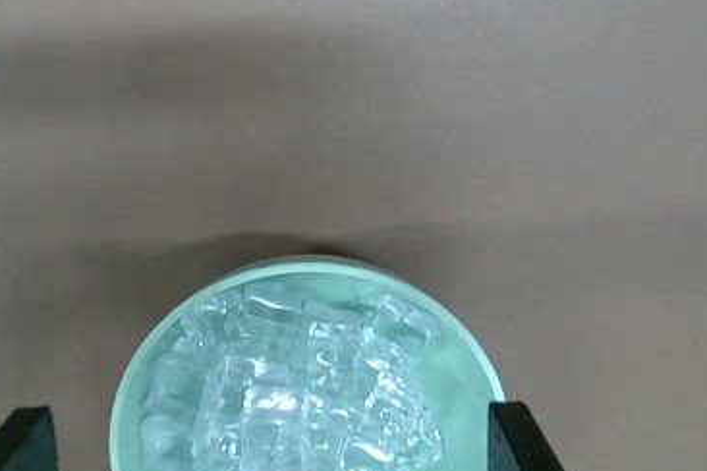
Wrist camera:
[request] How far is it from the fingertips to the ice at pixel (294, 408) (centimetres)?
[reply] 12.5 cm
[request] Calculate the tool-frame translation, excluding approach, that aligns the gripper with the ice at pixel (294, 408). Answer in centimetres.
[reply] right by 0.2 cm; down by 5.2 cm
